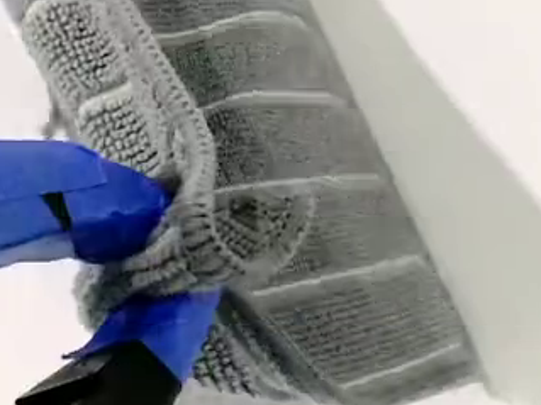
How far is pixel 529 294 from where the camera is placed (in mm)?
190

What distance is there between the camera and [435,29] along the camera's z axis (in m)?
0.20

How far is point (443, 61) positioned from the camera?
19.6cm

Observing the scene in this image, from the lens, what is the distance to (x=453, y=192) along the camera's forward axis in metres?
0.20

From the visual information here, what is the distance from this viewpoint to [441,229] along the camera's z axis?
20.2 cm

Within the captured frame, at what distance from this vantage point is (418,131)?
0.20 metres

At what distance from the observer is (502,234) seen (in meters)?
0.19

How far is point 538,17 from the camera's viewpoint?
0.18 m
